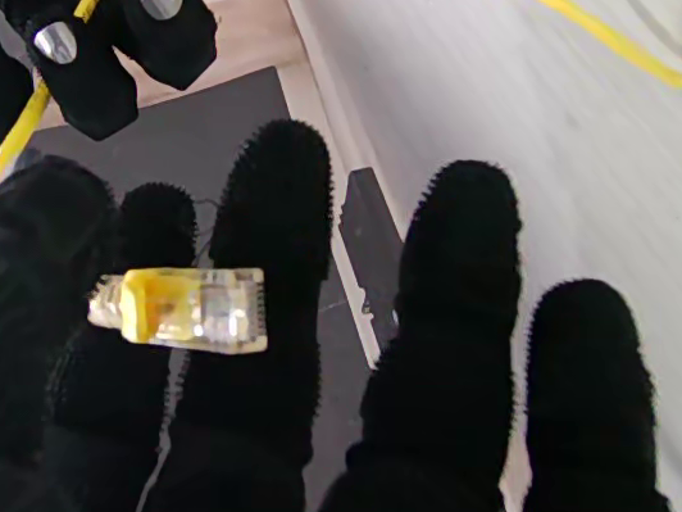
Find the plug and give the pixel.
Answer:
[182, 308]

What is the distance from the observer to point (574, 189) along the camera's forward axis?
1.037 feet

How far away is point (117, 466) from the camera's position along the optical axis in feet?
0.371

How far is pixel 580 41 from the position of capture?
0.279 meters

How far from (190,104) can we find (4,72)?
58.8cm

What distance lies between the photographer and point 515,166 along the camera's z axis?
35.8cm

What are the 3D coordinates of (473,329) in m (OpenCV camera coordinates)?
(0.019, 0.011, 0.117)

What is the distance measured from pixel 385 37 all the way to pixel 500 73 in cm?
14.5

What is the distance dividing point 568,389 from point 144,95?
722 millimetres

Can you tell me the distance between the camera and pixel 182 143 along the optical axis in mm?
732

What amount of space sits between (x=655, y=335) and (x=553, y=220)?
2.61 inches

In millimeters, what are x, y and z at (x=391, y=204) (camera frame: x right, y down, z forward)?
(35, -41, 564)

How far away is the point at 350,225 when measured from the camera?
0.676 meters

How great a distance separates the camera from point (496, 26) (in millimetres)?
331

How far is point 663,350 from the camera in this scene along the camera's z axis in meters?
0.297
